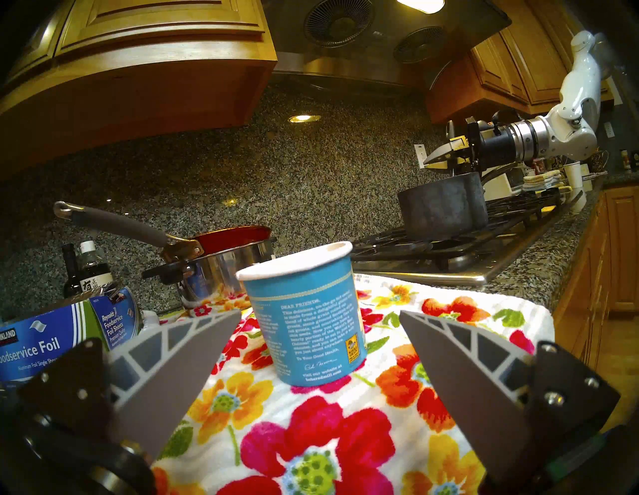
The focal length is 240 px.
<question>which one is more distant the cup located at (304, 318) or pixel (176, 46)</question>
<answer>pixel (176, 46)</answer>
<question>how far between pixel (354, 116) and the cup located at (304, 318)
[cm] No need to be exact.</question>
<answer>roughly 93 cm</answer>
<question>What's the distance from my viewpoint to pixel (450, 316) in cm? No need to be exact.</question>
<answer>roughly 19 cm</answer>
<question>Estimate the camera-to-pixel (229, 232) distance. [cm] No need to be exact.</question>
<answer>roughly 38 cm</answer>
